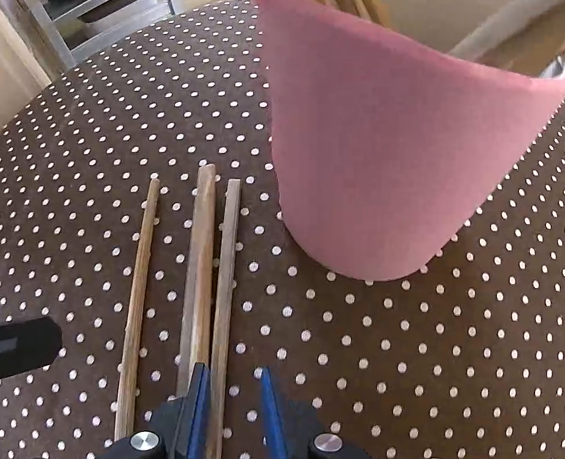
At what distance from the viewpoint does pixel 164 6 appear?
0.650 metres

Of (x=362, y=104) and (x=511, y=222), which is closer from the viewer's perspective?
(x=362, y=104)

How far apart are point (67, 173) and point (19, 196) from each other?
34 millimetres

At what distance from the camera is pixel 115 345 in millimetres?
129

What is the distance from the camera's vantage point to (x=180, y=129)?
0.176m

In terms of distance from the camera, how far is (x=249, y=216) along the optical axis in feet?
0.514

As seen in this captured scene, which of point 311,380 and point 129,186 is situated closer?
point 311,380

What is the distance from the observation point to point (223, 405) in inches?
4.75

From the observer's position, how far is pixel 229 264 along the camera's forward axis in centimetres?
14.5

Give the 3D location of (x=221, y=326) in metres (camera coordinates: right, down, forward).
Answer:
(-0.024, 0.038, 0.133)

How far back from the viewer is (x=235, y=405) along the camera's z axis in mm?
122

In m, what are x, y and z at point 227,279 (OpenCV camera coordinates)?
(-0.022, 0.020, 0.142)

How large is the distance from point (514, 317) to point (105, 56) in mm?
285

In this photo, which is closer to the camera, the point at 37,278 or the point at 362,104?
the point at 362,104

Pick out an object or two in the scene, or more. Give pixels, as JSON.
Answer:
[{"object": "tall pink plastic cup", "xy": [395, 154]}]

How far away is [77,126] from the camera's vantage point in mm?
178

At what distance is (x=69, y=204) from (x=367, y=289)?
0.148m
